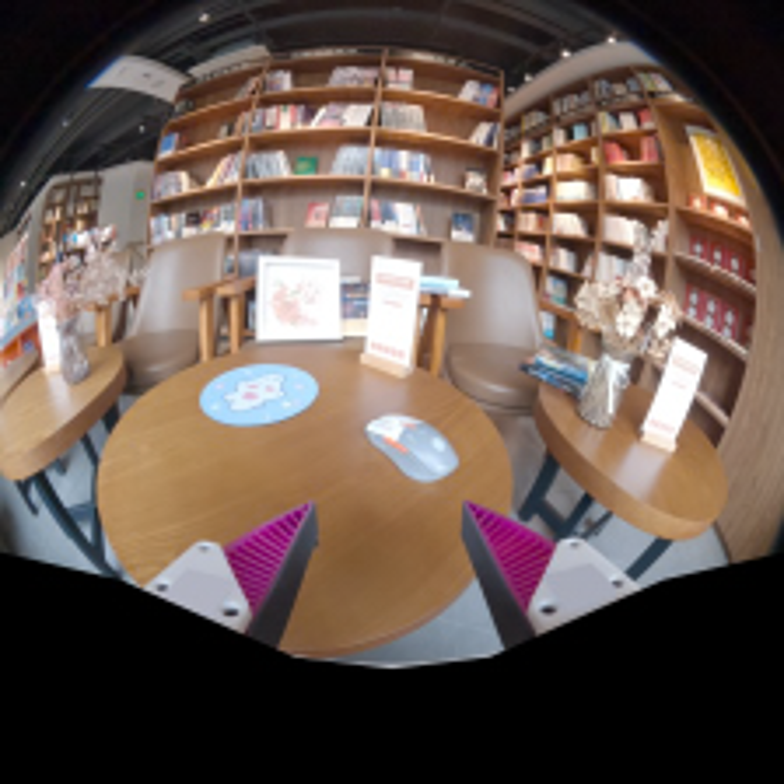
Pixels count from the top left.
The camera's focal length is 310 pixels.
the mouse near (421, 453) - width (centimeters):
5.9
